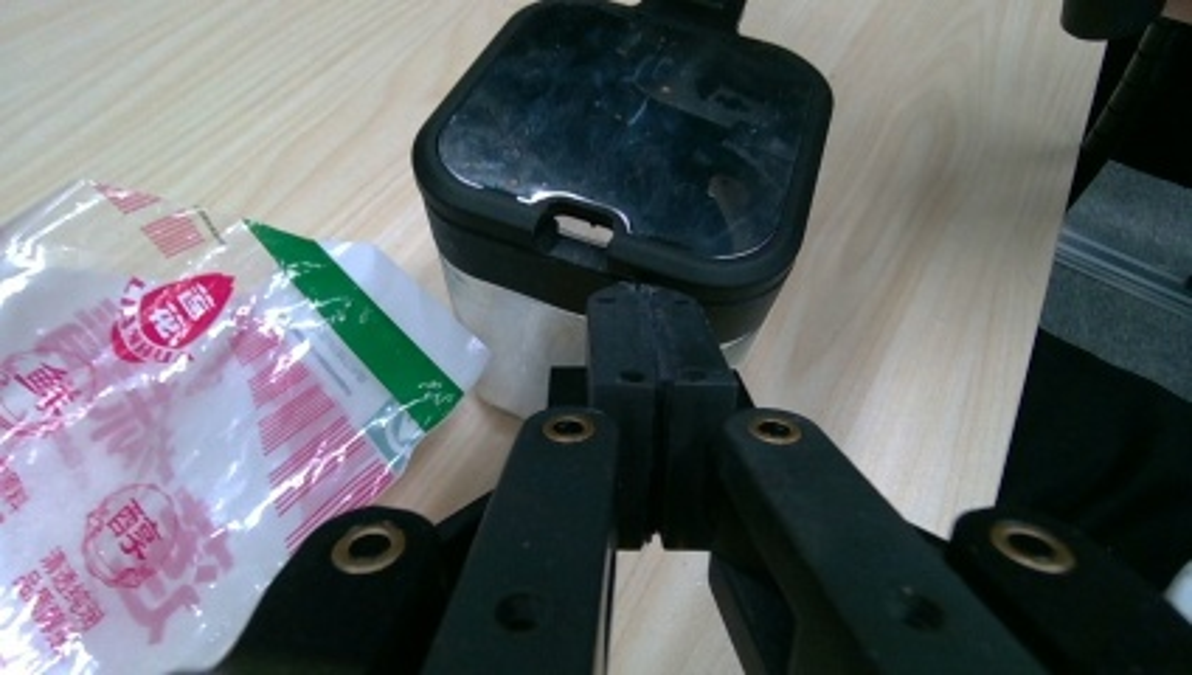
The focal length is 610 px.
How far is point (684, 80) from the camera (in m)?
0.13
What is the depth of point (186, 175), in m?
0.23
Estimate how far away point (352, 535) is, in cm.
6.2
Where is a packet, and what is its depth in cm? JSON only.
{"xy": [237, 367], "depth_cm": 14.6}
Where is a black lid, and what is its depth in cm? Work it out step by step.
Position in the image: (633, 119)
Edges: (454, 92), (816, 170)
Size in the image = √((816 − 454)² + (170 − 92)²) = 370 px
True size ≈ 7.4 cm
Distance = focal length × true size / size in the image = 610 × 7.4 / 370 = 12.2 cm
